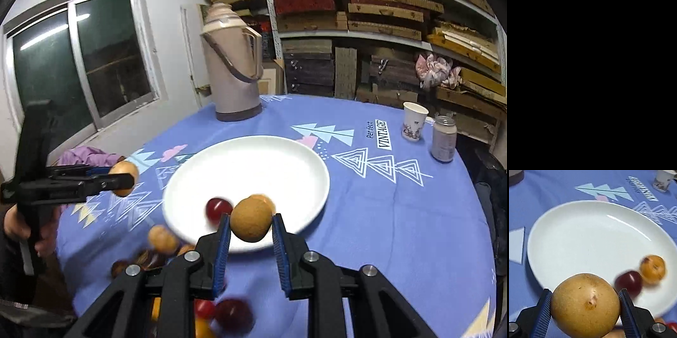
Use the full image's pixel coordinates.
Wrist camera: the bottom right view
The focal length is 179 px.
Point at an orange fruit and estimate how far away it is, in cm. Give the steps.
Position in the image: (653, 269)
Edges: (652, 254), (652, 285)
Size in the image = 285 - 254 = 31 px
Actual size ≈ 4.7 cm
Distance = focal length · actual size / size in the image = 179 · 4.7 / 31 = 27.1 cm
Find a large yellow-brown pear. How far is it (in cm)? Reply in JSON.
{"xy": [586, 307], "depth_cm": 9.8}
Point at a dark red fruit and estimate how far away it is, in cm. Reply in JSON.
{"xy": [629, 282], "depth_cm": 22.3}
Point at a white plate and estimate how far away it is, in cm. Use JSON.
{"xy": [585, 236], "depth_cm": 32.6}
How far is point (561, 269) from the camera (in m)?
0.263
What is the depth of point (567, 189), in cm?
46.2
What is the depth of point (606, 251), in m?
0.308
